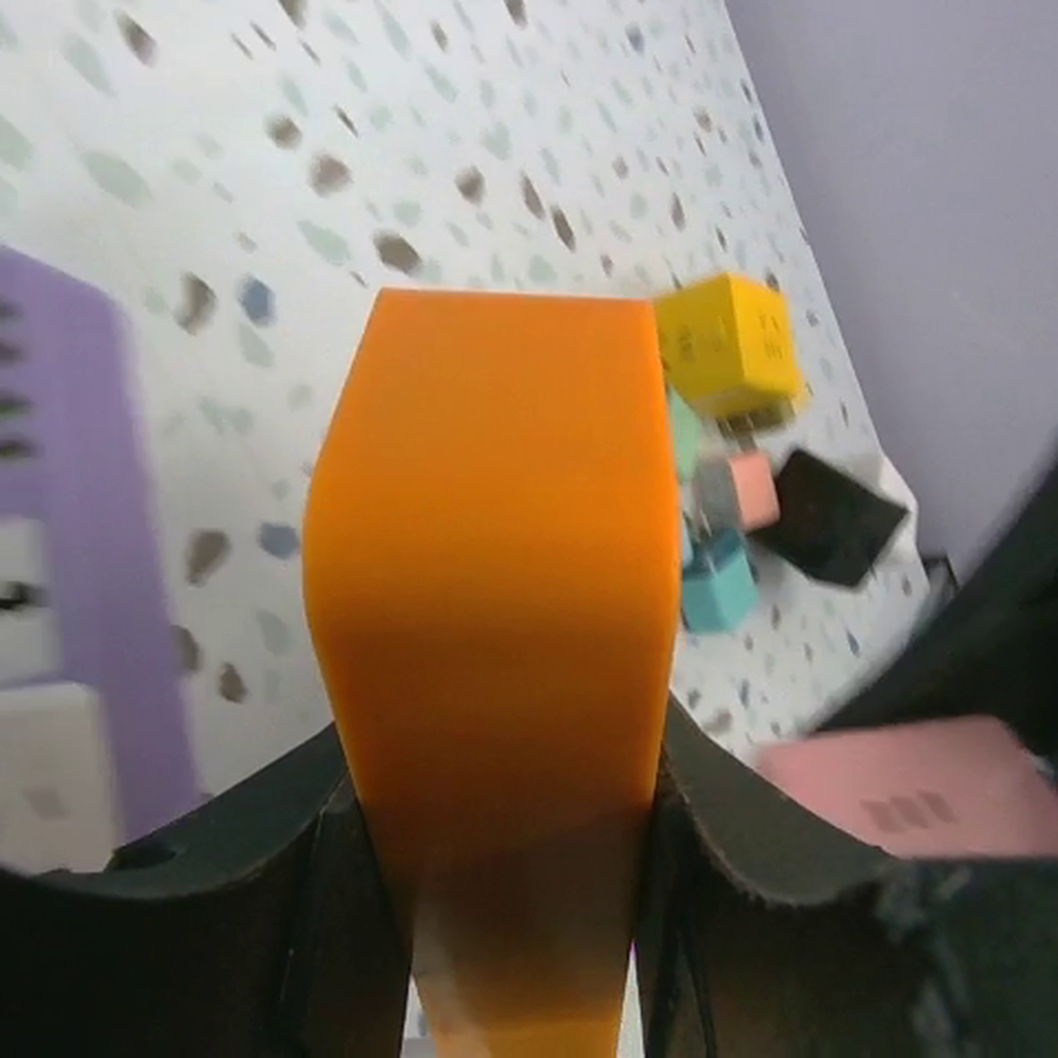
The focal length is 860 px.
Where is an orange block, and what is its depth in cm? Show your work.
Location: (493, 588)
Opposite edges: (322, 668), (666, 682)
Span in the image = sqrt((666 - 322)^2 + (682 - 668)^2) = 344 px
Real span ≈ 3.1 cm
Distance = focal length * real span / span in the image = 860 * 3.1 / 344 = 7.8 cm
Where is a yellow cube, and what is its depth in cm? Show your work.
Location: (723, 328)
Opposite edges: (713, 279), (742, 412)
Span in the image = sqrt((742 - 713)^2 + (412 - 279)^2) = 136 px
Real span ≈ 7.4 cm
Distance = focal length * real span / span in the image = 860 * 7.4 / 136 = 46.8 cm
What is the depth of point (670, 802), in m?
0.087
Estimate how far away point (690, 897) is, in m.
0.072
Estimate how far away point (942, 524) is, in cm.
75.4
